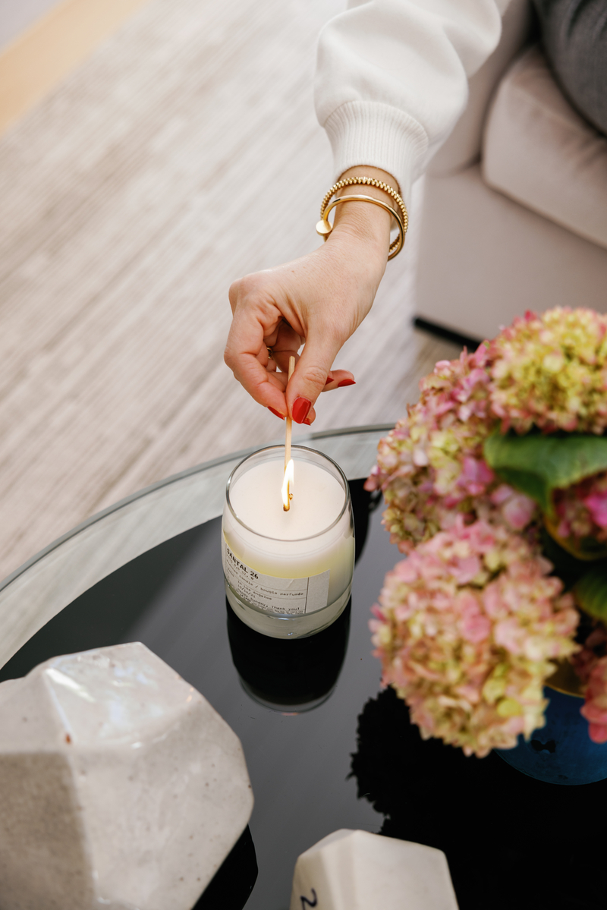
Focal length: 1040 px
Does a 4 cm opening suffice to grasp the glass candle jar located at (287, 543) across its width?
Nope.

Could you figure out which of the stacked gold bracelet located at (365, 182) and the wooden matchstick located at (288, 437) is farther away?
stacked gold bracelet

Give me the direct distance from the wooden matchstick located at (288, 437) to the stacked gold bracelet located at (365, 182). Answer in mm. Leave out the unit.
276

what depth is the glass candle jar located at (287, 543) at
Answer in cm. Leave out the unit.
61.1

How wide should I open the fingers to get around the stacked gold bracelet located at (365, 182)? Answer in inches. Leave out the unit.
2.4

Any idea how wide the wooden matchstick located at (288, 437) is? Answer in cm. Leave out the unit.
0.3

